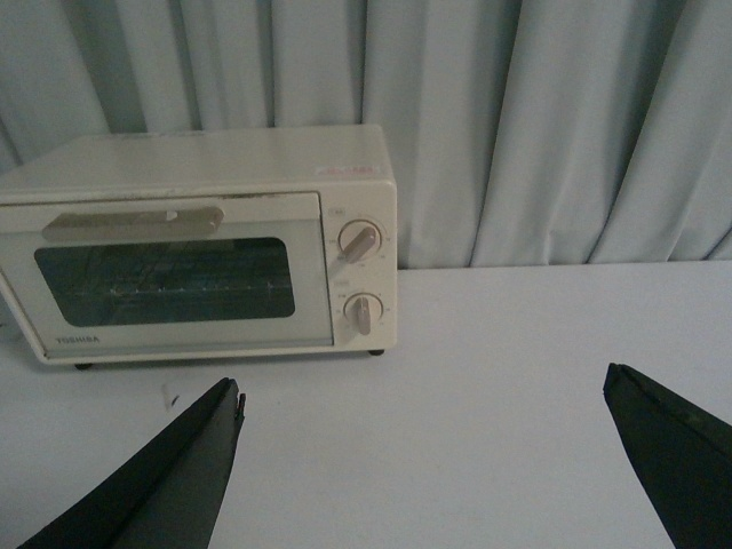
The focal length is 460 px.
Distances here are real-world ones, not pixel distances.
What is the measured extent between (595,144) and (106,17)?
22.44 inches

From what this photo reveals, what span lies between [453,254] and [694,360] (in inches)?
11.97

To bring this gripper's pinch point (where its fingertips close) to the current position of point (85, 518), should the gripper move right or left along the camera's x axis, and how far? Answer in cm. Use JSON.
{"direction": "left", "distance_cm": 4.7}

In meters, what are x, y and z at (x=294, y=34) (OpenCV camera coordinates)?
(-0.076, -0.259, 0.478)

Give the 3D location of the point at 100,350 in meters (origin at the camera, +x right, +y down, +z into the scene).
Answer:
(-0.265, 0.070, 0.450)

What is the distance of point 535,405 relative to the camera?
43.5cm

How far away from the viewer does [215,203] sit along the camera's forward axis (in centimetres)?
36.8

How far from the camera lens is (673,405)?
82 mm

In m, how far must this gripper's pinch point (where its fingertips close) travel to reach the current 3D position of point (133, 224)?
0.32

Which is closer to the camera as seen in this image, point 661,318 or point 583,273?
point 661,318

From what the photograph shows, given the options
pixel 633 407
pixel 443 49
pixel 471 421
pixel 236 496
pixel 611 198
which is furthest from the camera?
pixel 611 198

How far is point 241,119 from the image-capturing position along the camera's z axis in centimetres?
52.9

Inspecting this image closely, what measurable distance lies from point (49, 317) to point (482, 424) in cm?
41.6

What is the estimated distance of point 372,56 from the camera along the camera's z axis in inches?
19.28

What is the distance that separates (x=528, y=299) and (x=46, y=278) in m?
0.53

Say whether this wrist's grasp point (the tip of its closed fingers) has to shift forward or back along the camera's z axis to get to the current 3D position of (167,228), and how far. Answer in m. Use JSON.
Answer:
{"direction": "forward", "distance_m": 0.250}

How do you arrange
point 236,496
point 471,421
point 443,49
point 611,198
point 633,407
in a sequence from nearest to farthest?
point 633,407 < point 236,496 < point 471,421 < point 443,49 < point 611,198

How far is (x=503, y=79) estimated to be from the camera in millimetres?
515

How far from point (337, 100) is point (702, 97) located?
0.41m

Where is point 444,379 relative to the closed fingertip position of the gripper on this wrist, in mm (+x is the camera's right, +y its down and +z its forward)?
(72, 79, 366)

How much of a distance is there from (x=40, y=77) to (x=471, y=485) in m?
0.60

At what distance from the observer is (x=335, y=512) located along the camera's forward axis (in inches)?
13.69

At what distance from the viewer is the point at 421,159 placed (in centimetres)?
55.5

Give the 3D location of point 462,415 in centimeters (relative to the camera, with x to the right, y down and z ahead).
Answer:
(9.0, 12.7, 42.5)

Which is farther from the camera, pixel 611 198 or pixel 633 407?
pixel 611 198

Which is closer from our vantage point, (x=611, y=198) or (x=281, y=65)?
(x=281, y=65)

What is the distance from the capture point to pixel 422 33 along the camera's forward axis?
47.7 cm
